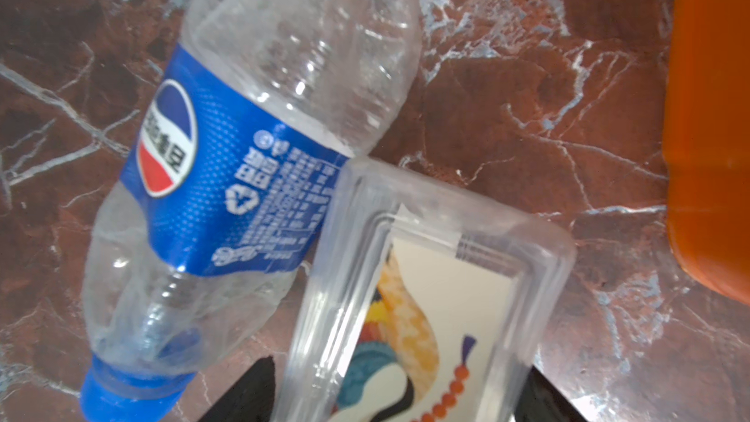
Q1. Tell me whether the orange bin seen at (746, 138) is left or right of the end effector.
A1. right

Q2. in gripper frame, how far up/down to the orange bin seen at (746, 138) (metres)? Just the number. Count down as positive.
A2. -0.065

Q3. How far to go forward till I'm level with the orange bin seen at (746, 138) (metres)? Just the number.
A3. 0.018

